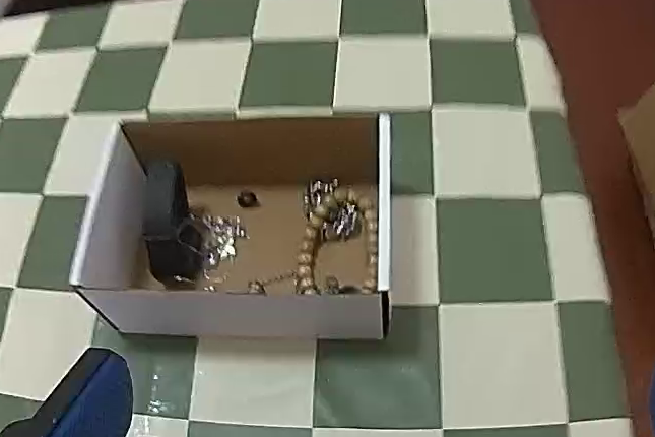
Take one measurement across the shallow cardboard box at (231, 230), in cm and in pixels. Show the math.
Physical size ~ 13.5 cm
Edge pixels: (231, 120), (231, 335)
Size in the image = 335 - 120 = 215 px
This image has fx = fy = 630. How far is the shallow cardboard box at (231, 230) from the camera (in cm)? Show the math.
Depth = focal length * physical size / size in the image = 630 * 13.5 / 215 = 39.6 cm
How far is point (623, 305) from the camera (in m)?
0.85
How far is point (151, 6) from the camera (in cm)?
55.2
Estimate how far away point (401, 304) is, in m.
0.39
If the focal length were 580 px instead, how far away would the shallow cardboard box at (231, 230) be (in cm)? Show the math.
Depth = focal length * physical size / size in the image = 580 * 13.5 / 215 = 36.4 cm
